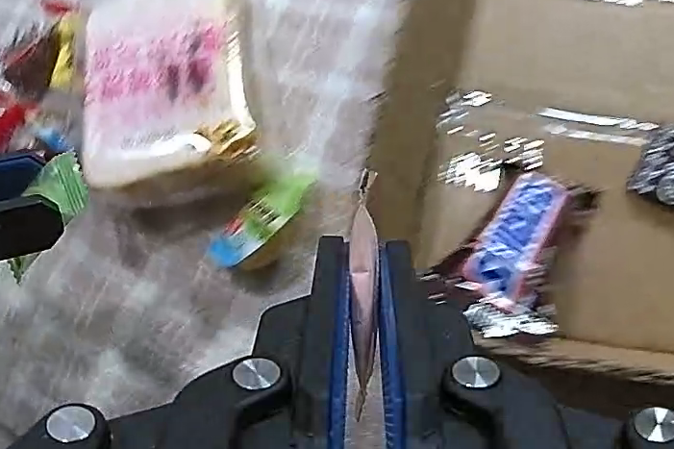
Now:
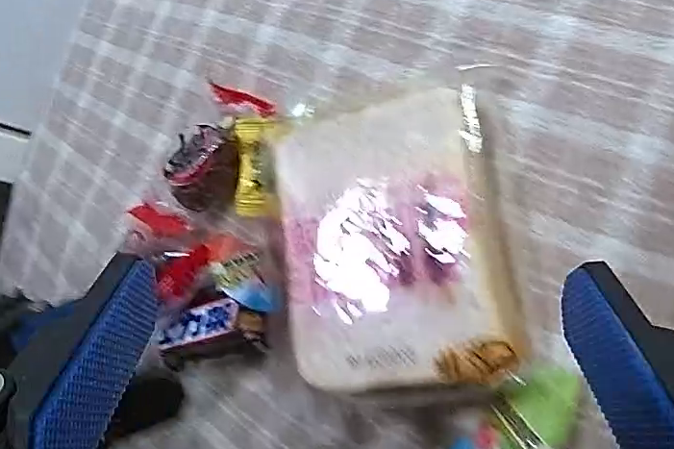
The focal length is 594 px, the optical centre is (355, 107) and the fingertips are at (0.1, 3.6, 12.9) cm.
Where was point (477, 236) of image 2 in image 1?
[228, 57]
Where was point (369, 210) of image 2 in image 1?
[150, 40]
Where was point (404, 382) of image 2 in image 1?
[164, 162]
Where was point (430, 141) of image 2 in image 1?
[201, 0]
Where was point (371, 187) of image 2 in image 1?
[154, 27]
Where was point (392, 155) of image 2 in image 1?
[172, 9]
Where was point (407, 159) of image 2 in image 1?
[182, 10]
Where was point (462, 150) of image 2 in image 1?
[224, 3]
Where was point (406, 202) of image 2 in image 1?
[177, 34]
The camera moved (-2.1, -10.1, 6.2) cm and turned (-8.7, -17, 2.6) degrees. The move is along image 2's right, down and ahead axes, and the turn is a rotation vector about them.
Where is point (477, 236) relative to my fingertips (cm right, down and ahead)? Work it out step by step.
Match in image 1: (228, 57)
Lens distortion: small
With the camera's turn undone = (228, 57) rotated by (8.7, 17, -2.6) degrees = (401, -33)
Parallax in y = -33 − 236 = -269 px
Pixels from centre = -33 − 107 = -140 px
Depth = (focal length × move down − pixels from centre × move ahead) / parallax = (594 × (-10.1) − (-140) × 6.2) / (-269) = (-5999.4 − (-868)) / (-269) = -5131.4 / (-269) = 19.1 cm
Right of the camera ≈ 4.1 cm
Down from the camera ≈ 4.3 cm
From the fingertips = (right, down, depth) − fingertips = (4.1, 4.3, 19.1) − (0.1, 3.6, 12.9) = (4.0, 0.7, 6.2) cm
If I closed now, would that point be between the fingertips? no
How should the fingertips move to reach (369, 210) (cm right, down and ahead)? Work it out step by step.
Match in image 1: (150, 40)
Lens distortion: small
With the camera's turn undone = (150, 40) rotated by (8.7, 17, -2.6) degrees = (326, -43)
Parallax in y = -43 − 210 = -253 px
Pixels from centre = -43 − 107 = -150 px
Depth = (focal length × move down − pixels from centre × move ahead) / parallax = (594 × (-10.1) − (-150) × 6.2) / (-253) = (-5999.4 − (-930)) / (-253) = -5069.4 / (-253) = 20.0 cm
Right of the camera = (x − centre x) × depth / focal length = (369 − 355) × 20.0 / 594 = 0.5 cm
Down from the camera = (y − centre y) × depth / focal length = (210 − 107) × 20.0 / 594 = 3.5 cm
From the fingertips = (right, down, depth) − fingertips = (0.5, 3.5, 20.0) − (0.1, 3.6, 12.9) = (0.4, -0.1, 7.1) cm
If I closed now, would that point be between the fingertips? no
